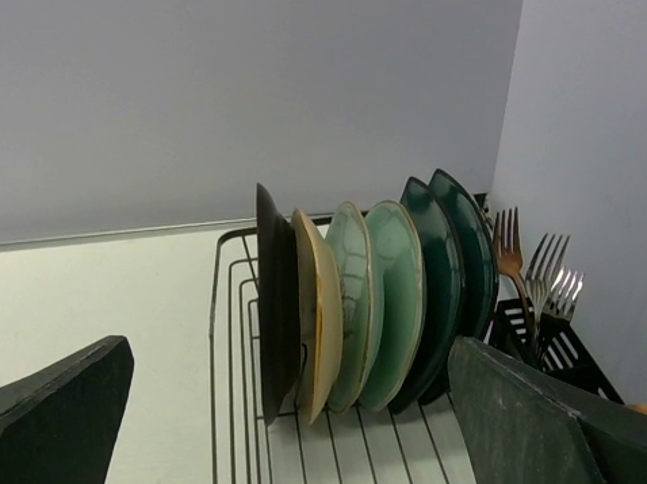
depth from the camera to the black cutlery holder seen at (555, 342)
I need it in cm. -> 46.2 centimetres.
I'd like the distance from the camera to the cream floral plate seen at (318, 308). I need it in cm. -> The cream floral plate seen at (318, 308) sits about 40.3 centimetres away.
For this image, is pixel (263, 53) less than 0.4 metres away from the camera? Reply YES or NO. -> NO
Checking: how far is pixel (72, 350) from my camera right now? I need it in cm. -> That's 61.6 centimetres.
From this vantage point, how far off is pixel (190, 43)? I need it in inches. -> I'd say 26.2 inches.
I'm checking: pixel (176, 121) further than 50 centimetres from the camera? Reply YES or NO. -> YES
